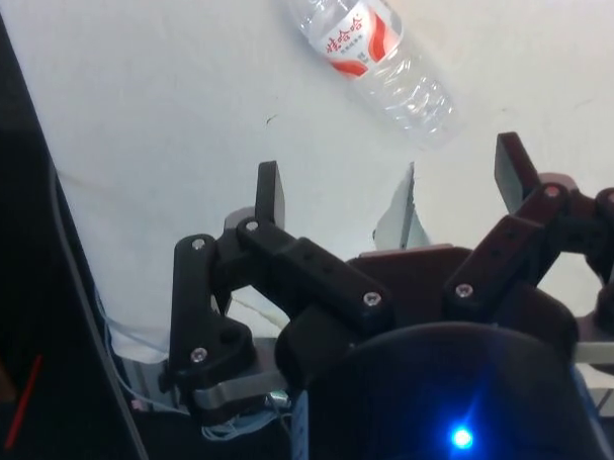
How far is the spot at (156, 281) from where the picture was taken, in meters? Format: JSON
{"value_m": 0.78}
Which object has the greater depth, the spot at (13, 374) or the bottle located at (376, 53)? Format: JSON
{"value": "spot at (13, 374)"}
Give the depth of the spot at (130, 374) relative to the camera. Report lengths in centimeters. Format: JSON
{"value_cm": 93}
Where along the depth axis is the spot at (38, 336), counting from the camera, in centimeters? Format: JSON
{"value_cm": 111}
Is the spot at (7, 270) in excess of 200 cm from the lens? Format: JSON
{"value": false}
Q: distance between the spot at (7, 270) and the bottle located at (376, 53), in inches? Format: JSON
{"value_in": 38}
